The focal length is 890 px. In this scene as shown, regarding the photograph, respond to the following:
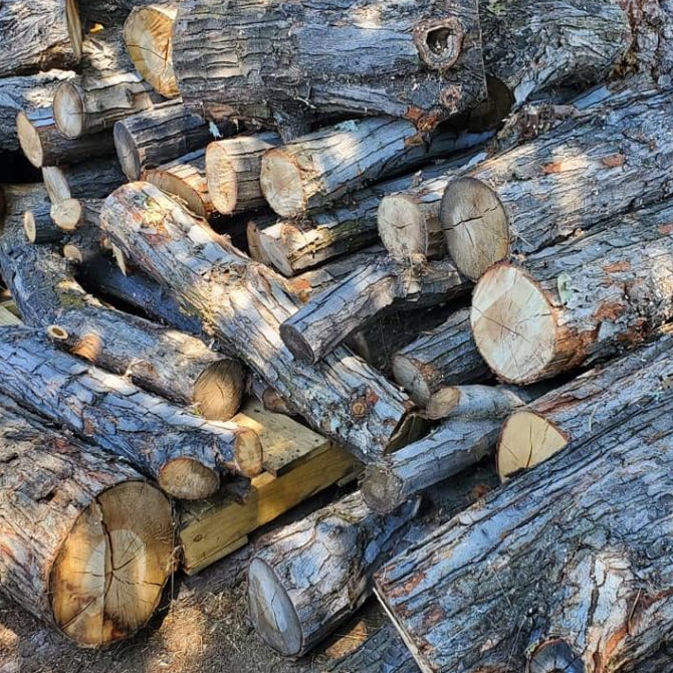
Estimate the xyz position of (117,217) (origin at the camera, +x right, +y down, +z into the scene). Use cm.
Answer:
(-100, -54, 411)

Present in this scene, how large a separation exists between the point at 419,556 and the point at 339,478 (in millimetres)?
1293

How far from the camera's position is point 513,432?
2.82m

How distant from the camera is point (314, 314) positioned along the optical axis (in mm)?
3217

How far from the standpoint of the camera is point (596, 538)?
7.49 ft

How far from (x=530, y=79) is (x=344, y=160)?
901 millimetres

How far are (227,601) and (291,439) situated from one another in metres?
0.65

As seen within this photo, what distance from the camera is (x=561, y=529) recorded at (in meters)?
2.34

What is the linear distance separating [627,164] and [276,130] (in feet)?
5.27

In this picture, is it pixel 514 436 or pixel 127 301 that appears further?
pixel 127 301

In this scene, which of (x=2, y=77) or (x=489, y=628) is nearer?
(x=489, y=628)

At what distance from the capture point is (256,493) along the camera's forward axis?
3391 millimetres

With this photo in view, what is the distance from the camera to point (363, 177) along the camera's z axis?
3726mm

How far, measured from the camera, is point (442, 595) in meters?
2.28

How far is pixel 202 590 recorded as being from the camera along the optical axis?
132 inches

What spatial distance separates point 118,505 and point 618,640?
5.54 ft

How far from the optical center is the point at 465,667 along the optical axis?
218cm

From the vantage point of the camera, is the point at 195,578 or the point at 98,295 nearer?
the point at 195,578

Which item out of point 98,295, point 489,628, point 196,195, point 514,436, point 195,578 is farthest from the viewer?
point 98,295

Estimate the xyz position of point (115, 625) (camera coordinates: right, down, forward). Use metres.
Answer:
(-0.75, 0.99, 3.07)

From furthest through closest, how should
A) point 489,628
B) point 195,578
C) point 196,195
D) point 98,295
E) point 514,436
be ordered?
point 98,295 → point 196,195 → point 195,578 → point 514,436 → point 489,628

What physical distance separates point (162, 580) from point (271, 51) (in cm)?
224

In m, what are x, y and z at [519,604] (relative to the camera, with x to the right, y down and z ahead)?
(0.47, 0.69, 2.26)
